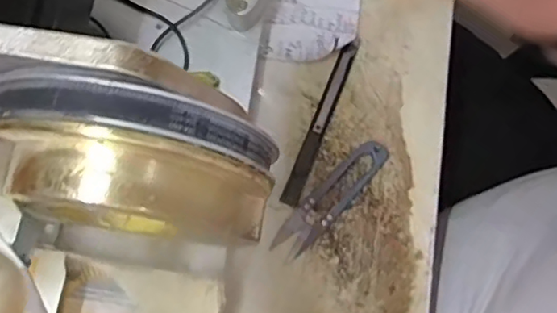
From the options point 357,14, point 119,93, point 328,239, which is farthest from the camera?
point 357,14

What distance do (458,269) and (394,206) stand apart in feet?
0.242

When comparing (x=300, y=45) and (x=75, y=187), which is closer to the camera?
(x=75, y=187)

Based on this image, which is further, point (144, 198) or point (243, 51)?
point (243, 51)

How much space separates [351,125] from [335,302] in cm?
11.9

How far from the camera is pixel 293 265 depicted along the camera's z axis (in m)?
0.373

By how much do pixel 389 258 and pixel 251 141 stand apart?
0.640 feet

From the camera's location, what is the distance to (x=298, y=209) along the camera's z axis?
38.4 cm

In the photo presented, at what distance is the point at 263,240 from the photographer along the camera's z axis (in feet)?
1.224

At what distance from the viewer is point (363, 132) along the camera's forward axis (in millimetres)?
400

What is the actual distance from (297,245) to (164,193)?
0.194 metres

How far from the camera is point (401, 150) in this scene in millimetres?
397

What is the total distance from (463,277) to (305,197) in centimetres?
12.7

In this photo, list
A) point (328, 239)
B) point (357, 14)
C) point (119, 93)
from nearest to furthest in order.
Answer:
point (119, 93)
point (328, 239)
point (357, 14)

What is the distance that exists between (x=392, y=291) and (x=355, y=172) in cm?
8.1

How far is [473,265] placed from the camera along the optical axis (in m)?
0.411

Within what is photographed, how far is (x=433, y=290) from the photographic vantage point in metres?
0.380

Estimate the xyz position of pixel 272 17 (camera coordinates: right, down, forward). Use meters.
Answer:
(-0.005, -0.101, 0.417)

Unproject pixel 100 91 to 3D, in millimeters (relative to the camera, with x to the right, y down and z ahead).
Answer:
(-58, -21, 188)

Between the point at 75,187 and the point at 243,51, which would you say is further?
the point at 243,51

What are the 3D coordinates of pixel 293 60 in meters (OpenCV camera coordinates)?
(0.010, -0.068, 0.409)

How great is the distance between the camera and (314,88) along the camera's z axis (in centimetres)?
40.7

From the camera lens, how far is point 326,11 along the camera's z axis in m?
0.419
